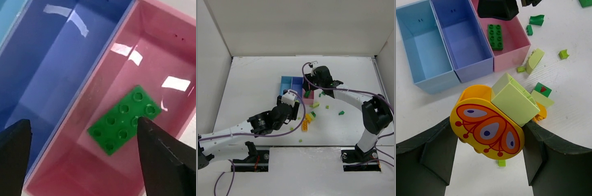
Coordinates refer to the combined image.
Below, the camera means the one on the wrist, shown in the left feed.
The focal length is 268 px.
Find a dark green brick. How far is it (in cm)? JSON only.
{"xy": [124, 119], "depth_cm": 24.1}
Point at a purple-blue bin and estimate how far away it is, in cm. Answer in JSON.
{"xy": [51, 46], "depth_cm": 27.4}
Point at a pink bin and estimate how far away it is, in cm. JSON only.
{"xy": [183, 25], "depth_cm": 18.3}
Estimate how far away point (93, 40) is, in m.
0.265
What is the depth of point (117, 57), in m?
0.221
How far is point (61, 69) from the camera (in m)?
0.271
